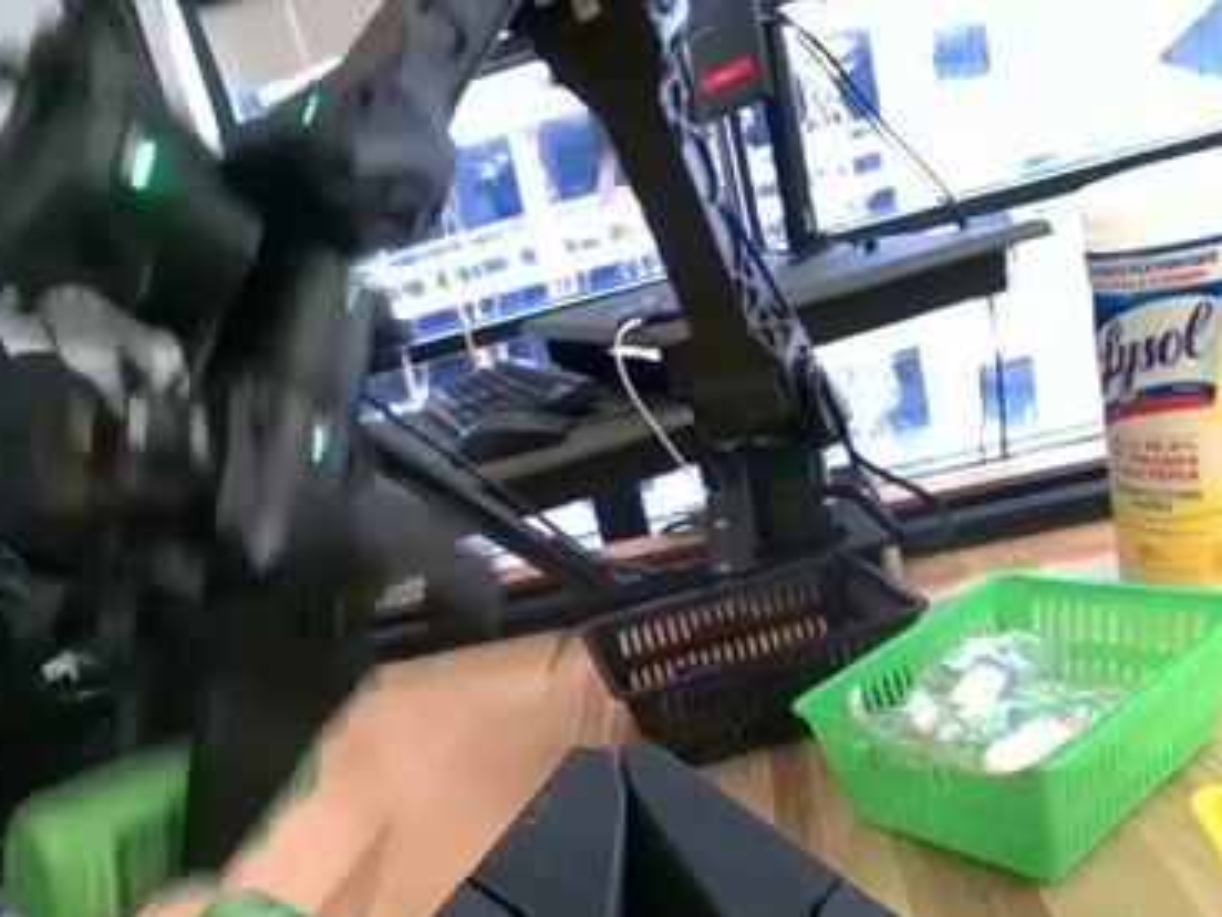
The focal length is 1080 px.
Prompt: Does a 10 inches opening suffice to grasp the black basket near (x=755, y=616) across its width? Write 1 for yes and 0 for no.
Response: 1

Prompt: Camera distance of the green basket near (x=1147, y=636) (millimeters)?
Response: Depth: 456 millimeters.

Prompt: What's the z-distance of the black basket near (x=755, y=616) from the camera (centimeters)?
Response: 62.5 centimeters or so.

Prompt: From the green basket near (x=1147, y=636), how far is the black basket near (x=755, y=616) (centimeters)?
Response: They're about 21.5 centimeters apart.

